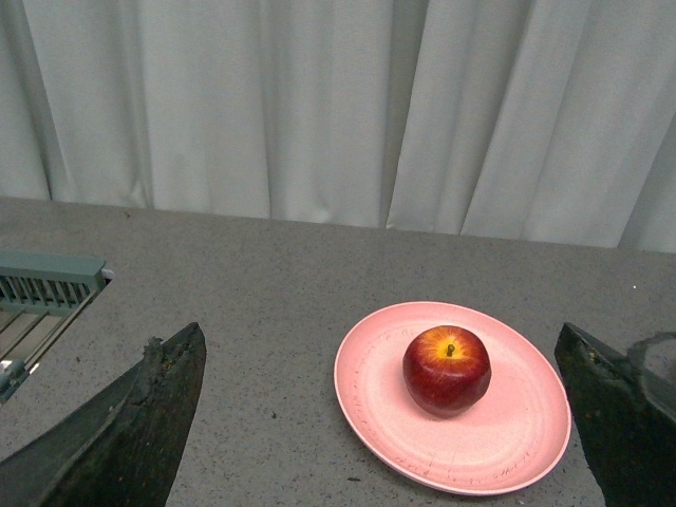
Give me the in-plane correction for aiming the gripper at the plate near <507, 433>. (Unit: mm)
right: 150 mm; down: 271 mm
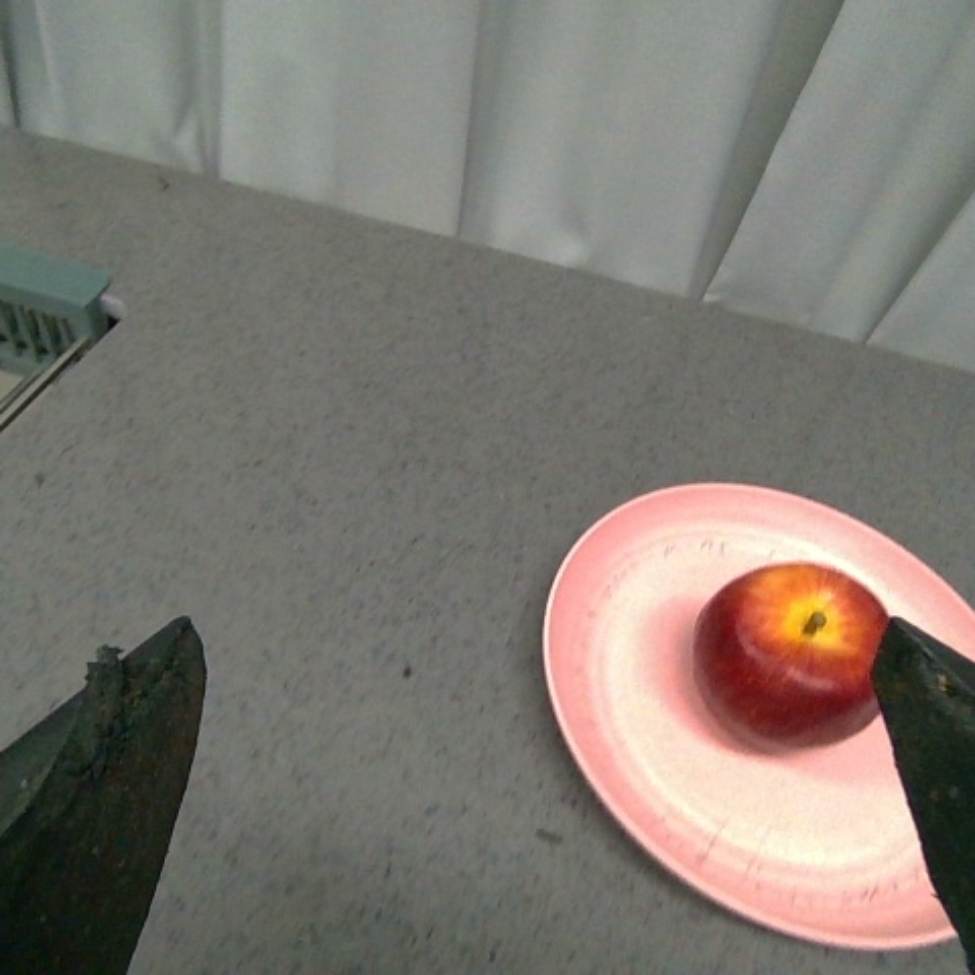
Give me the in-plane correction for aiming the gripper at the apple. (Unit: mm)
right: 123 mm; down: 145 mm
